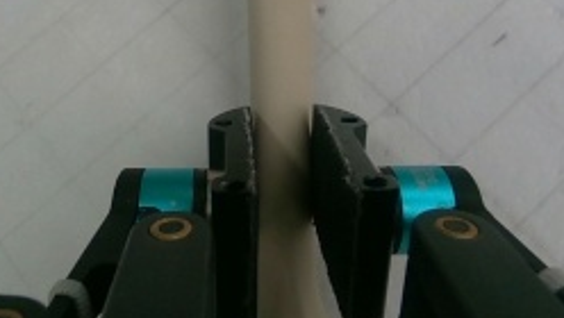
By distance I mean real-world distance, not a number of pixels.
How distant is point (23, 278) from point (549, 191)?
4.88 inches

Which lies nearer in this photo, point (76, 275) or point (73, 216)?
point (76, 275)

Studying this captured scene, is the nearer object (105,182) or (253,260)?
(253,260)

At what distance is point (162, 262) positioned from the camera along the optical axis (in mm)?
62

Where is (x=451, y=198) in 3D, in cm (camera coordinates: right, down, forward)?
(2.6, 0.6, 8.1)

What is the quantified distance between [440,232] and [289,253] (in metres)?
0.033

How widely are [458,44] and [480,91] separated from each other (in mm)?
13

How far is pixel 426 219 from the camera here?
2.87 inches

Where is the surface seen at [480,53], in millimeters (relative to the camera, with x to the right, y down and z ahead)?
(48, -26, 125)

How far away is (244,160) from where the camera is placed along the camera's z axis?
8.1cm

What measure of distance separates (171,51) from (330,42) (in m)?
0.041

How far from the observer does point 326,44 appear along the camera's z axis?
4.96 inches

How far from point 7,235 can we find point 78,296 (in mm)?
68

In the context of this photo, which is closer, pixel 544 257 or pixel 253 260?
pixel 253 260

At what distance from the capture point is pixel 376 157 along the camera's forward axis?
12.0 centimetres

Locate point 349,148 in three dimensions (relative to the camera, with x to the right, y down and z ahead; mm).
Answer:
(11, -2, 83)

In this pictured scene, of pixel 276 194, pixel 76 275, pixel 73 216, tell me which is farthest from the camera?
pixel 73 216

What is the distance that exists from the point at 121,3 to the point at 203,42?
0.026 meters

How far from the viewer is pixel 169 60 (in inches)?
4.93

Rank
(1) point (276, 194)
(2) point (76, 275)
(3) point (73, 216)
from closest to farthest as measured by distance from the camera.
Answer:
(2) point (76, 275) → (1) point (276, 194) → (3) point (73, 216)

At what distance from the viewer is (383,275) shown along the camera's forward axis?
0.257 feet

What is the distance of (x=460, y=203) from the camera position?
8.1cm

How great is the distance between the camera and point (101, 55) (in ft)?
0.413
